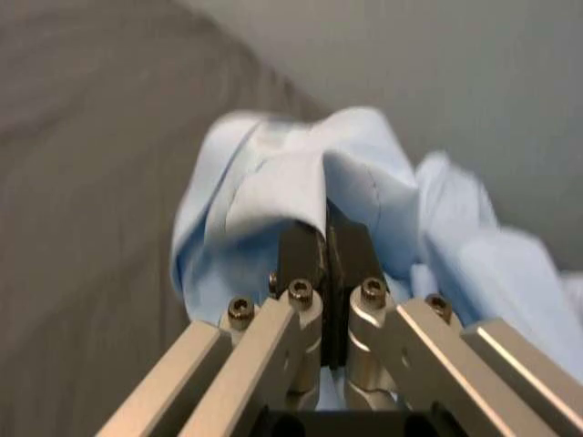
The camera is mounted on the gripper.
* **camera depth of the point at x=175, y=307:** 27.2 cm
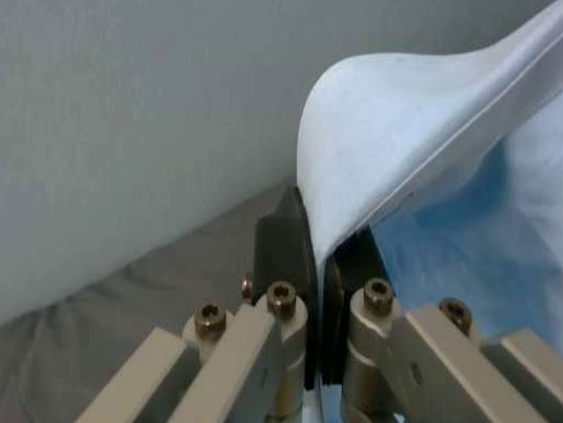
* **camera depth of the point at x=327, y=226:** 11.6 cm
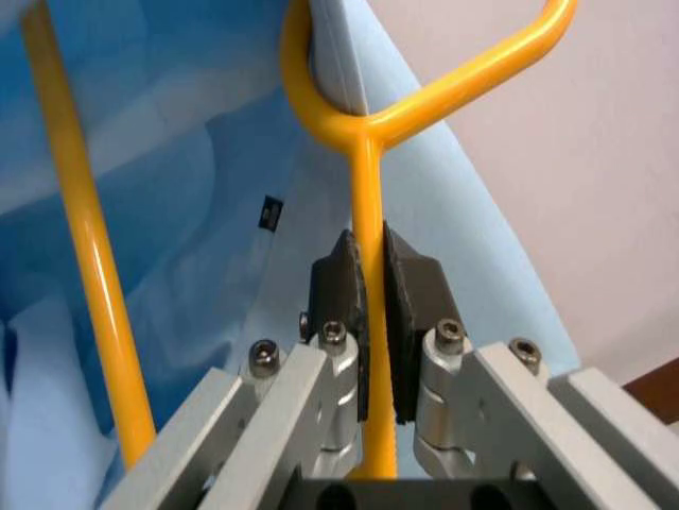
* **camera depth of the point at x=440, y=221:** 35.1 cm
